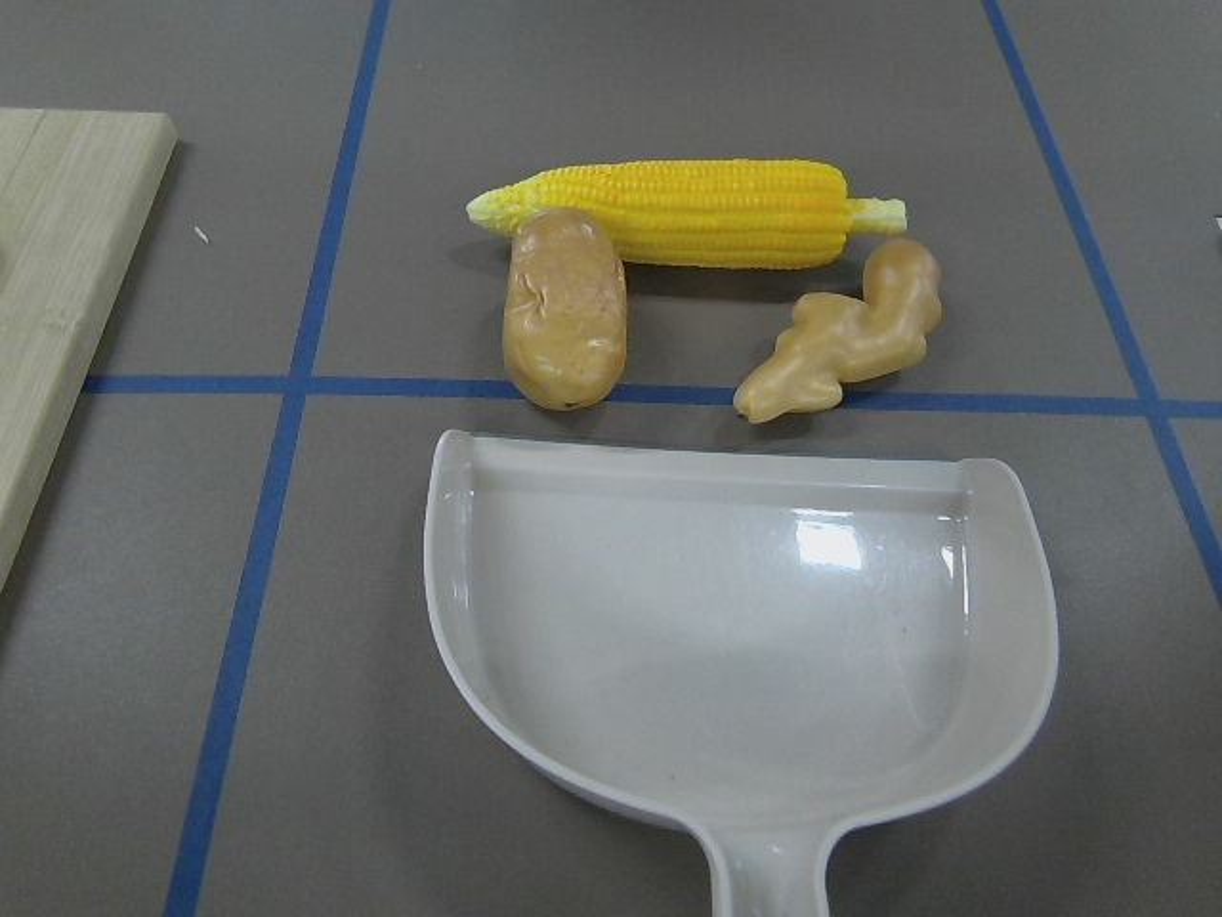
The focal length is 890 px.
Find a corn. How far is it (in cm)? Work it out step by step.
Pixel: (669, 211)
Opposite edges: (468, 206), (905, 217)
Apparent size = √((905 - 468)² + (217 - 206)²) = 437 px
Physical size ≈ 21.1 cm
Depth = focal length · physical size / apparent size = 890 · 21.1 / 437 = 43.0 cm
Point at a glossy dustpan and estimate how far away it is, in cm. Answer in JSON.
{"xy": [766, 654], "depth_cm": 34.3}
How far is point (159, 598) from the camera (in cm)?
34.5
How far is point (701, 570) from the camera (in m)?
0.360
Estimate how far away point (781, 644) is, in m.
0.345
